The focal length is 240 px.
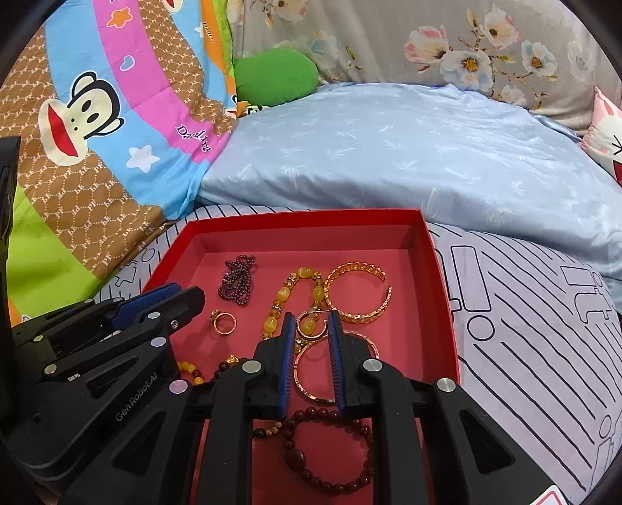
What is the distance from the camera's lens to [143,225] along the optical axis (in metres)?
0.286

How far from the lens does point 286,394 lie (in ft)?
0.235

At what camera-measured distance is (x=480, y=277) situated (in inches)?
7.17

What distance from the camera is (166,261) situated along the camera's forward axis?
206mm

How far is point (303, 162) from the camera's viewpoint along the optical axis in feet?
1.029

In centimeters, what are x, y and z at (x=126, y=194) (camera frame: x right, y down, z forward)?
(-30.7, -11.2, 30.0)

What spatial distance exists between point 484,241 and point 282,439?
10.16 inches

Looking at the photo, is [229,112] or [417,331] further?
[229,112]

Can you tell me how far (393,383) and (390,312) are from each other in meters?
0.119

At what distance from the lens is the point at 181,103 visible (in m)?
0.402

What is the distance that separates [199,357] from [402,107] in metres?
0.670

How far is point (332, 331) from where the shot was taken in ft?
0.342

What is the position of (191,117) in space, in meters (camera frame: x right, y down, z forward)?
(-0.280, -0.333, 0.434)

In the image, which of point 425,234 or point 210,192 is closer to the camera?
point 425,234

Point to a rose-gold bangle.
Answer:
(311, 373)

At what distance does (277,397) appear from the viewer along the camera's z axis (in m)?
0.067

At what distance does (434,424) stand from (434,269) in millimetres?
114

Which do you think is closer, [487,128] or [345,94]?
[487,128]
